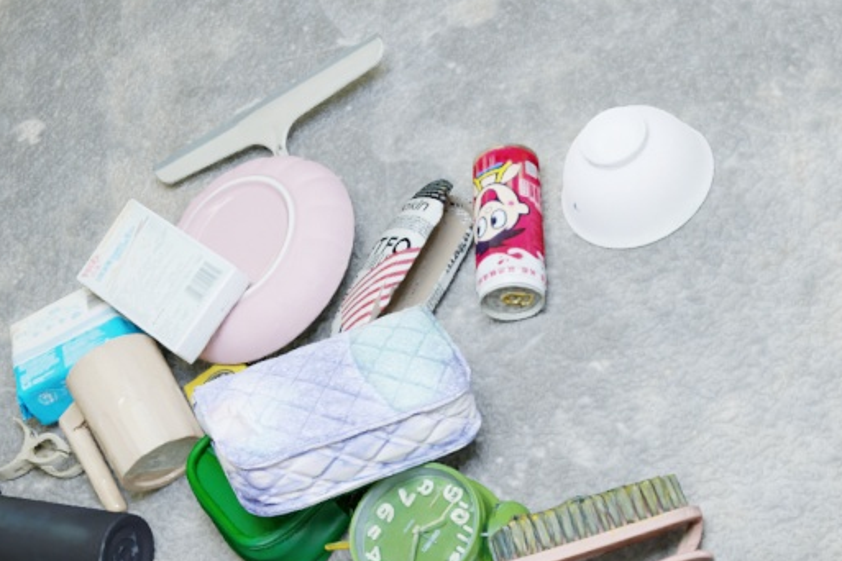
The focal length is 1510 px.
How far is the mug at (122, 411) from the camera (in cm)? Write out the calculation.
Endpoints: (91, 349), (163, 486)
Physical span ≈ 12.9 cm
Apparent span = sqrt((163 - 91)^2 + (486 - 349)^2) = 155 px
Depth = focal length * physical span / apparent span = 1510 * 12.9 / 155 = 125.7 cm
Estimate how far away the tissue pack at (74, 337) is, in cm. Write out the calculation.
Endpoints: (115, 310), (21, 413)
Physical span ≈ 12.2 cm
Apparent span = sqrt((115 - 21)^2 + (413 - 310)^2) = 139 px
Depth = focal length * physical span / apparent span = 1510 * 12.2 / 139 = 132.5 cm
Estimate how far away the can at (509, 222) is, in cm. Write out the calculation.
Endpoints: (503, 146), (513, 320)
Physical span ≈ 13.5 cm
Apparent span = sqrt((513 - 503)^2 + (320 - 146)^2) = 174 px
Depth = focal length * physical span / apparent span = 1510 * 13.5 / 174 = 117.2 cm
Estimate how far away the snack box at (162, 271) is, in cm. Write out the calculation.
Endpoints: (101, 238), (223, 321)
Physical span ≈ 12.2 cm
Apparent span = sqrt((223 - 101)^2 + (321 - 238)^2) = 148 px
Depth = focal length * physical span / apparent span = 1510 * 12.2 / 148 = 124.5 cm
